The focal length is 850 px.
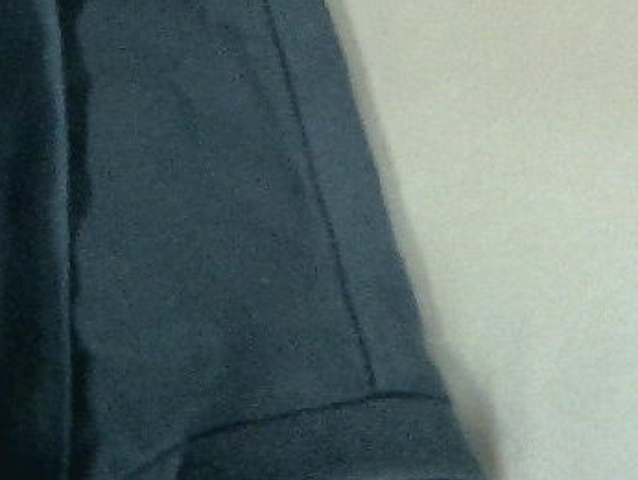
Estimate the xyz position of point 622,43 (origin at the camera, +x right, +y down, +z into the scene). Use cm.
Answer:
(7.7, -5.0, 21.6)

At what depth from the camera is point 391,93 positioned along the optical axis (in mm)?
222

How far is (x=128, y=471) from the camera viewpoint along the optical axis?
0.206 meters

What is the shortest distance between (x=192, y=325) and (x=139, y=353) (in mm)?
15

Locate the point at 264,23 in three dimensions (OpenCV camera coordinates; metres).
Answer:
(-0.015, -0.059, 0.227)

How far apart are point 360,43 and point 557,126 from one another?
0.055 m

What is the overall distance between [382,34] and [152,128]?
0.066m

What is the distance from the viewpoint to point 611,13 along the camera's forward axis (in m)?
0.216

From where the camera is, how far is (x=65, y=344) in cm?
21.1

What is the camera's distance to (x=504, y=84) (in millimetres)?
218

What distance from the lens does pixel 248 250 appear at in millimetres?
219

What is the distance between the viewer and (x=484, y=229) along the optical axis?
0.714ft

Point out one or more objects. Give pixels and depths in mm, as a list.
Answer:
- sleeve (249,224): 220 mm

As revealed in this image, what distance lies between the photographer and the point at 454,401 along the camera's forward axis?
0.217 meters

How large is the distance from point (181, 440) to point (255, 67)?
0.098m
